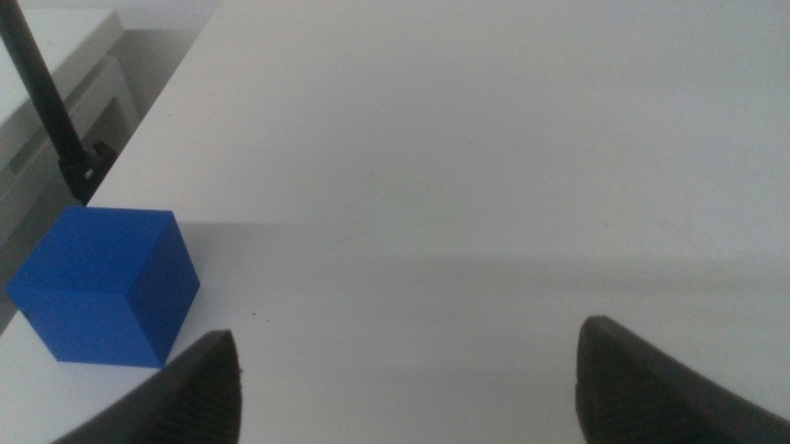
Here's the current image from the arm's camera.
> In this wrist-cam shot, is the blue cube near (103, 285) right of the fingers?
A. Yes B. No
B
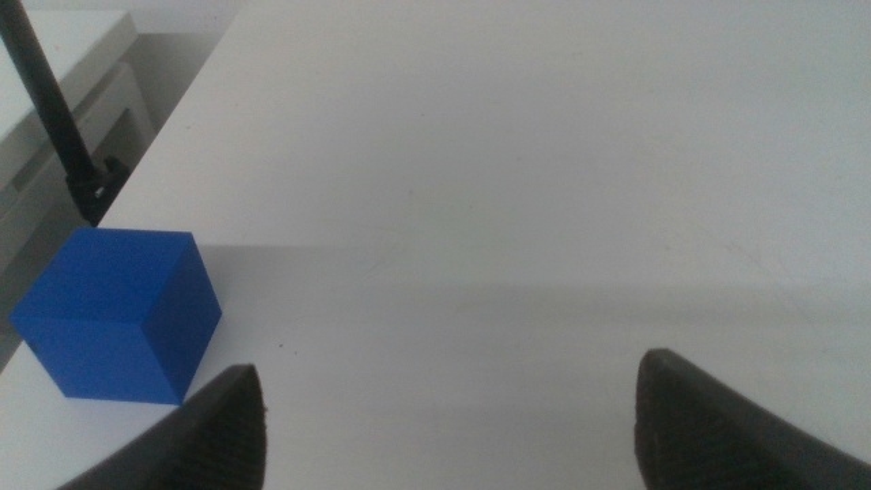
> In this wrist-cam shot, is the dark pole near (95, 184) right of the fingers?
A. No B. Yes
A
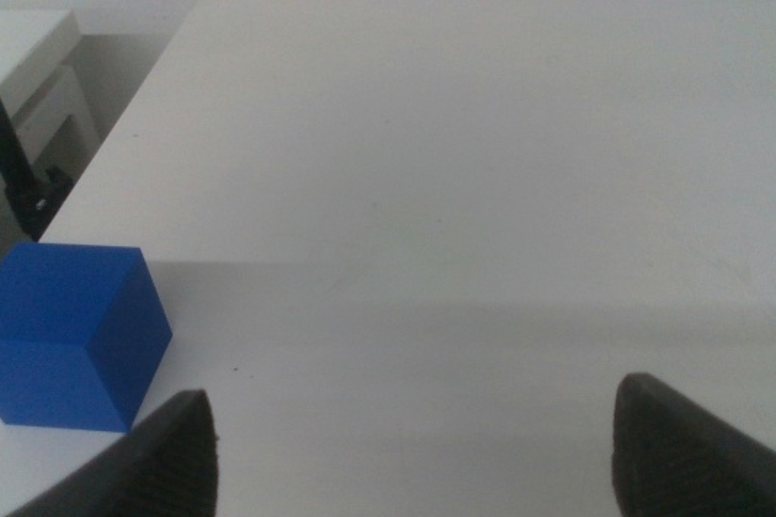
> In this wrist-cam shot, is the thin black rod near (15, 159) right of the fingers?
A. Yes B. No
B
